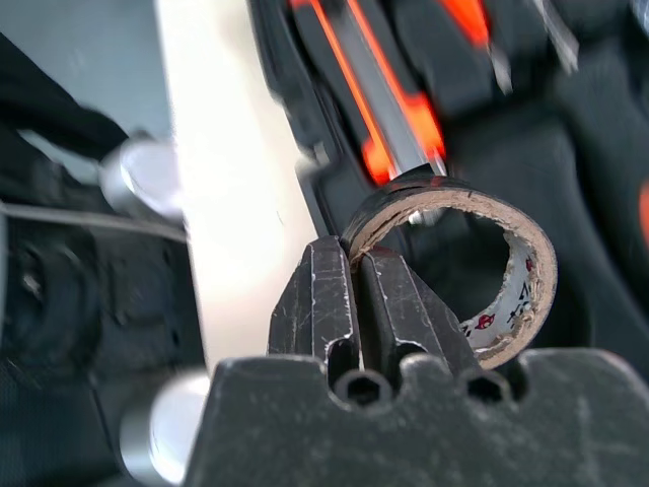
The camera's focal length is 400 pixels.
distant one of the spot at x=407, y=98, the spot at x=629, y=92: spot at x=407, y=98
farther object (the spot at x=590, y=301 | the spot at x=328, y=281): spot at x=590, y=301
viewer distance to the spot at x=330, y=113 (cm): 14.6
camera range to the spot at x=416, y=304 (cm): 6.9
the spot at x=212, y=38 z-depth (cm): 21.5
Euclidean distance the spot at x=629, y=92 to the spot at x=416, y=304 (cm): 9.7
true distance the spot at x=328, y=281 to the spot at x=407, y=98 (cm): 8.9
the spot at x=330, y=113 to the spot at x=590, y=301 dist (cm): 10.1
